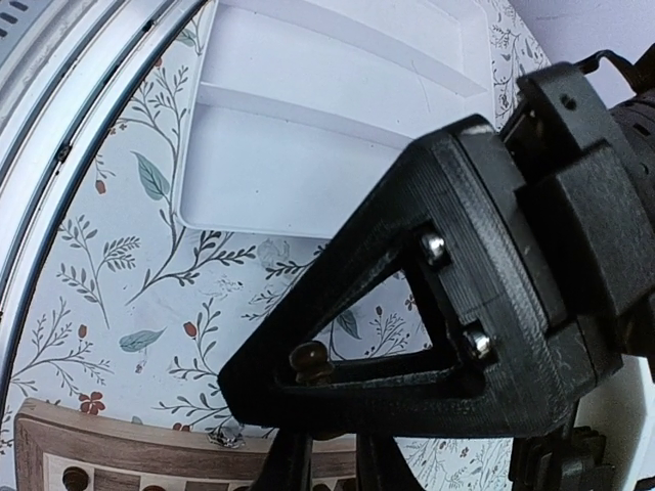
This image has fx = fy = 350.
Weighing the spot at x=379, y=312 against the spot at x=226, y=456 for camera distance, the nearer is the spot at x=226, y=456.
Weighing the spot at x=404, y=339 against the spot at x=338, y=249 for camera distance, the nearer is the spot at x=338, y=249.
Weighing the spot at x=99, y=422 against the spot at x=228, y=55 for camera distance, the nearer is the spot at x=99, y=422.
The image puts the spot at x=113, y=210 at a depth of 18 centimeters.
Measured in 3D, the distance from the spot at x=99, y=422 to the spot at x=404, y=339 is 25 centimeters.
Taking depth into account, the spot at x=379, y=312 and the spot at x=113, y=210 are 21 centimeters apart.
